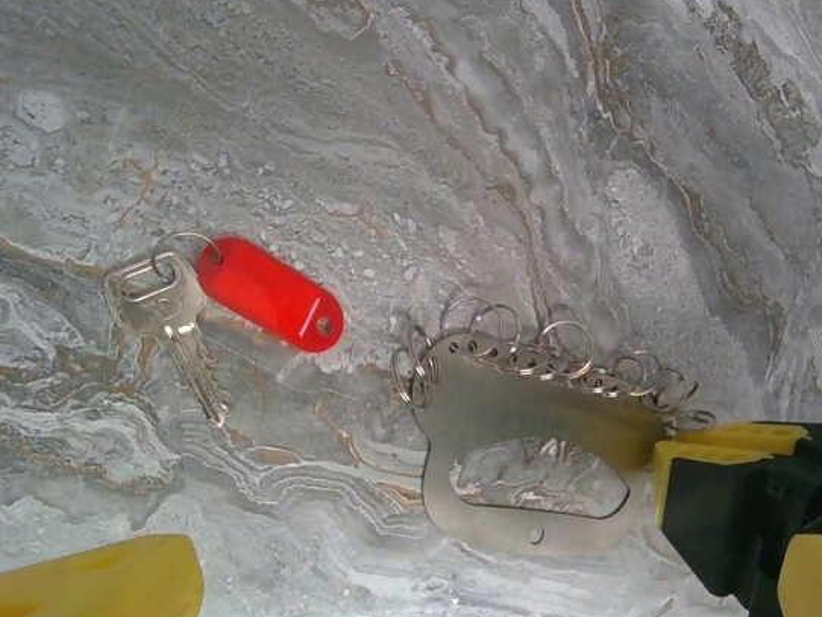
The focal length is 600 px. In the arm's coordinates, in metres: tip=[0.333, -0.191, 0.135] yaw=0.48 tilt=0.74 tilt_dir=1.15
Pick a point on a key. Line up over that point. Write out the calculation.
Key: pixel (150, 306)
Where the gripper would land: (274, 449)
Error right in the image ≈ -0.035 m
Error up in the image ≈ 0.046 m
Image right, in the arm's axes = (cos(yaw), sin(yaw)) = (cos(0.48), sin(0.48)) = (0.887, 0.462)
Image up, in the arm's axes = (-sin(yaw), cos(yaw)) = (-0.462, 0.887)
Move = error right * image right + error up * image up = -0.035 * (0.887, 0.462) + 0.046 * (-0.462, 0.887) = (-0.052, 0.025) m
New position = tip + move = (0.333, -0.191) + (-0.052, 0.025) = (0.281, -0.166) m
Length of the move = sqrt((-0.052)^2 + 0.025^2) = 0.058 m
Lined up already (within 0.02 m)? 0.058 >= 0.02, so no
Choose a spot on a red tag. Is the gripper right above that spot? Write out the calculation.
Red tag: pixel (258, 287)
Where the gripper would land: (274, 449)
Error right in the image ≈ -0.006 m
Error up in the image ≈ 0.053 m
Image right, in the arm's axes = (cos(yaw), sin(yaw)) = (cos(0.48), sin(0.48)) = (0.887, 0.462)
Image up, in the arm's axes = (-sin(yaw), cos(yaw)) = (-0.462, 0.887)
Move = error right * image right + error up * image up = -0.006 * (0.887, 0.462) + 0.053 * (-0.462, 0.887) = (-0.030, 0.044) m
New position = tip + move = (0.333, -0.191) + (-0.030, 0.044) = (0.303, -0.147) m
Length of the move = sqrt((-0.030)^2 + 0.044^2) = 0.053 m
Lined up (within 0.02 m)? 0.053 >= 0.02, so no
